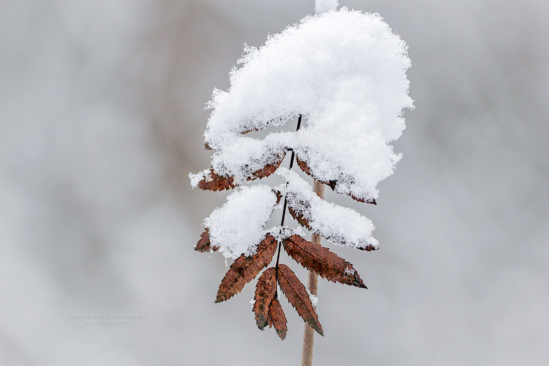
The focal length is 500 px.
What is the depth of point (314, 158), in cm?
19.5
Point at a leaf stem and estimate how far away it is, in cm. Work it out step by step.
Position in the image: (284, 208)
Edge pixels: (276, 281), (299, 115)
Apparent span = √((299 - 276)² + (281 - 115)²) = 168 px
True span ≈ 7.0 cm
Distance = focal length × true span / apparent span = 500 × 7.0 / 168 = 20.8 cm
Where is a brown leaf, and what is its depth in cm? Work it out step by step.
Position in the image: (321, 261)
Edge pixels: (283, 240), (367, 287)
Apparent span = √((367 - 283)² + (287 - 240)²) = 96 px
True span ≈ 3.8 cm
Distance = focal length × true span / apparent span = 500 × 3.8 / 96 = 19.8 cm
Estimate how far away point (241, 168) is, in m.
0.199
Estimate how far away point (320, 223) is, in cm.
19.8
